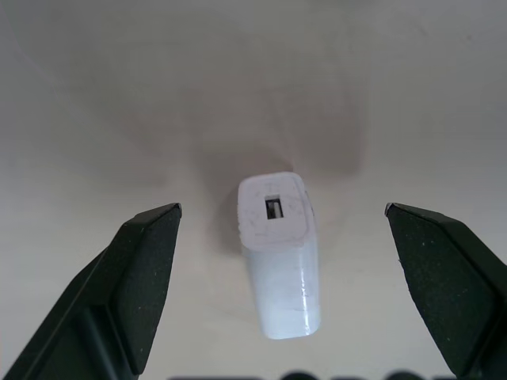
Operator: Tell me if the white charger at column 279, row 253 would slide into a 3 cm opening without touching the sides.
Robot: Yes
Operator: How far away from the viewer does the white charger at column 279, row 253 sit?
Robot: I'd say 3.3 in.
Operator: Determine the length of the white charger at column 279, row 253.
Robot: Probably 2.2 in.
